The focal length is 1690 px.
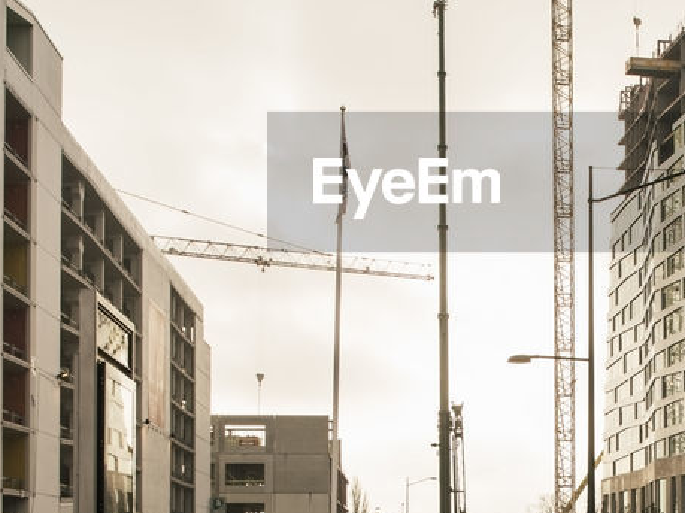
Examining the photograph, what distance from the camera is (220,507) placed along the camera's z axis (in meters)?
67.9

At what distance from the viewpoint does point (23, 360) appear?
2611 inches

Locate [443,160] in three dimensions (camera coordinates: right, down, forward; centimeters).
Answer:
(366, -347, 6077)

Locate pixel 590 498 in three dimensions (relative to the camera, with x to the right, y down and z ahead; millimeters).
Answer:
(5986, 5871, 40654)

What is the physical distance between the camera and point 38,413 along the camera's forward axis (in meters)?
67.6

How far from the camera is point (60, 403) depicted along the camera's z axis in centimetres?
7429

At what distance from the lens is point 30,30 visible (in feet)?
226

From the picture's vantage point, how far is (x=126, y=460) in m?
18.1

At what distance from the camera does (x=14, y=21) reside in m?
68.3

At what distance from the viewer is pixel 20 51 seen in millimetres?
68761

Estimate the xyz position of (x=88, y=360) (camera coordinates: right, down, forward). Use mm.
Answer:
(-2371, 972, 16445)

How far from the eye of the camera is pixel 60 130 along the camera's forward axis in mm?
72678
